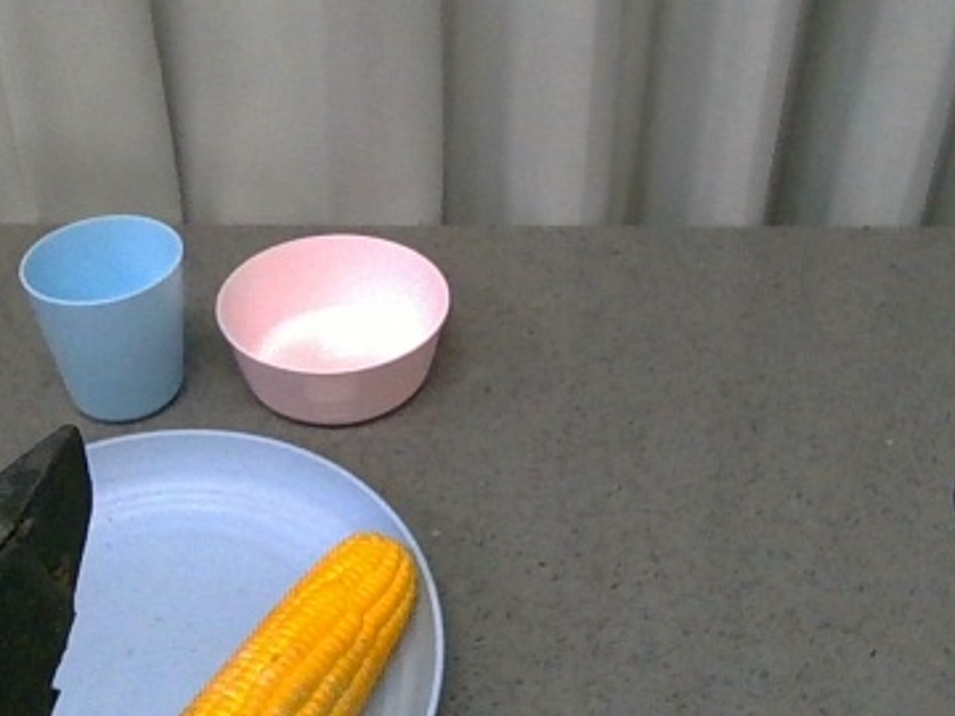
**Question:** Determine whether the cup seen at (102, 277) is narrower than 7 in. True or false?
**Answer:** True

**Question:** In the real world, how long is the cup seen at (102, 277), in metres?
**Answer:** 0.104 m

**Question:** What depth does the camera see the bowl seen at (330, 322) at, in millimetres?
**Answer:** 605 mm

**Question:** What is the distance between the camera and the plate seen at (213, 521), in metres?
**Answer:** 0.471 m

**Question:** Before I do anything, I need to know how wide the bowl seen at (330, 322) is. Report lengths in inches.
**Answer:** 4.5 in

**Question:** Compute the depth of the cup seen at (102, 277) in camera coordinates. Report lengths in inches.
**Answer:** 21.9 in

